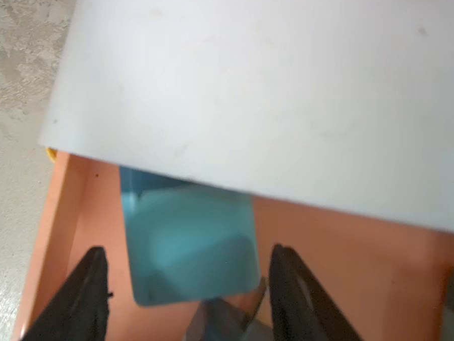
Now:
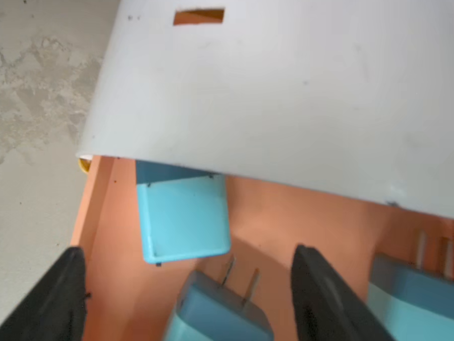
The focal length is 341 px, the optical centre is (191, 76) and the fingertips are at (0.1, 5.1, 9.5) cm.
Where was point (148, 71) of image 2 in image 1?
[139, 16]
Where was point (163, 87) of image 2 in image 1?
[163, 40]
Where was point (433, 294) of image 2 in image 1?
out of view
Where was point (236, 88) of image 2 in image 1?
[290, 39]
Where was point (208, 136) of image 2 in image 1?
[245, 128]
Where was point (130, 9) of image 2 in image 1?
out of view
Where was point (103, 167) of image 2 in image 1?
[76, 164]
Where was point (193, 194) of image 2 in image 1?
[206, 207]
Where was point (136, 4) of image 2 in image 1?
out of view
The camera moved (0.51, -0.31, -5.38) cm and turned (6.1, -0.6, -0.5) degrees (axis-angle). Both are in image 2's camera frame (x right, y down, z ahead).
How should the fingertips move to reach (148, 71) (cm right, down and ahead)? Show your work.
Match in image 1: (139, 16)
Lens distortion: small, but non-square pixels can throw off triangulation
Depth ≈ 14.3 cm
Right of the camera = (x - centre x) × depth / focal length = (148 - 191) × 14.3 / 341 = -1.8 cm
Down from the camera = (y - centre y) × depth / focal length = (71 - 76) × 14.3 / 341 = -0.2 cm
Offset = (right, down, depth) - fingertips = (-1.8, -0.2, 14.3) - (0.1, 5.1, 9.5) = (-1.9, -5.3, 4.8) cm
Would closing now pinch that exact spot? no
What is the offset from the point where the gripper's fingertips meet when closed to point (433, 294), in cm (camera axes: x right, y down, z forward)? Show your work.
Match in image 1: out of view, so can't triangulate
Depth ≈ 14.7 cm
Right of the camera ≈ 10.5 cm
Down from the camera ≈ 8.8 cm
Offset = (right, down, depth) - fingertips = (10.5, 8.8, 14.7) - (0.1, 5.1, 9.5) = (10.4, 3.7, 5.2) cm
Would closing now pinch that exact spot? no
